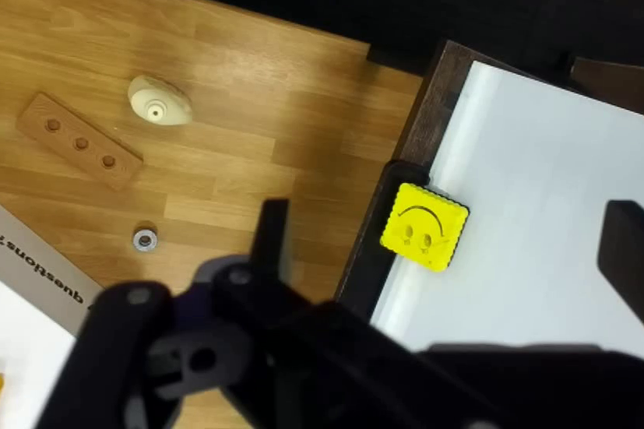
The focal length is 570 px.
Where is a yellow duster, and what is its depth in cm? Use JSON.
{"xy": [424, 226], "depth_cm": 41.3}
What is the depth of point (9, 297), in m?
0.476
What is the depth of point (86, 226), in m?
0.586
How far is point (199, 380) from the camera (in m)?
0.115
